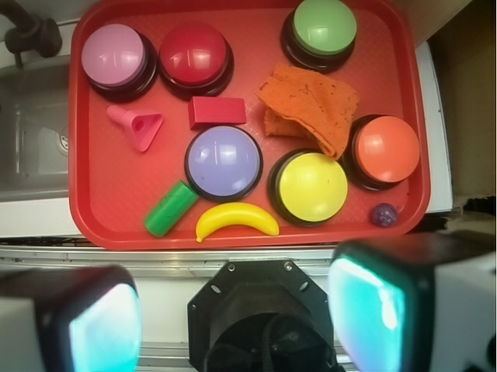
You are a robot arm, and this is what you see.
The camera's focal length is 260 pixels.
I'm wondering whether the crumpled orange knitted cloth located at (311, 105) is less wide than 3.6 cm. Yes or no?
no

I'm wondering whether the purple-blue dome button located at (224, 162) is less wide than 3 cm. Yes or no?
no

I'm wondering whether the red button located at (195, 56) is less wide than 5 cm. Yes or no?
no

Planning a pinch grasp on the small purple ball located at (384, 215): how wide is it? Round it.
3 cm

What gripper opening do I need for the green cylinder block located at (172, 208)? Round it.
3 cm

